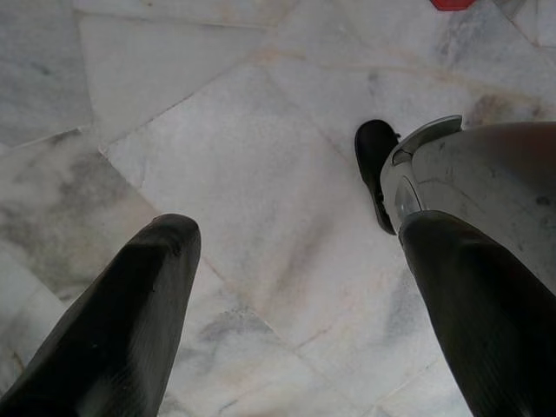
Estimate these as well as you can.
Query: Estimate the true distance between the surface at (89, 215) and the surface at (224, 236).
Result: It comes to 26.3 cm.
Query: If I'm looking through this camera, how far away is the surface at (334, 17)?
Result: I'd estimate 54.9 cm.
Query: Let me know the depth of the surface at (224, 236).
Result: The camera is 64.0 cm from the surface at (224, 236).
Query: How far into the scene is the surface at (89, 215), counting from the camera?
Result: Roughly 65.9 cm from the viewpoint.
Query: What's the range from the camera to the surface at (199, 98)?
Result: Close to 59.4 cm.
